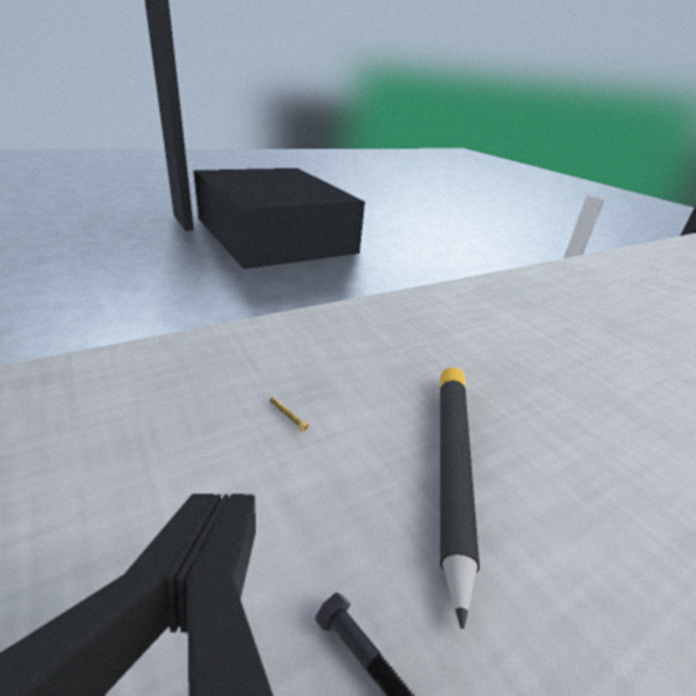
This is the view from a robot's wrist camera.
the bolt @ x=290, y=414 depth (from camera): 19 cm
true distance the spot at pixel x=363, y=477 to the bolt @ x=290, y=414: 5 cm
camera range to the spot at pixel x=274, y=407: 20 cm
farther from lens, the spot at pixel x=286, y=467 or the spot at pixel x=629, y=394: The spot at pixel x=629, y=394
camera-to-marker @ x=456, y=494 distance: 15 cm
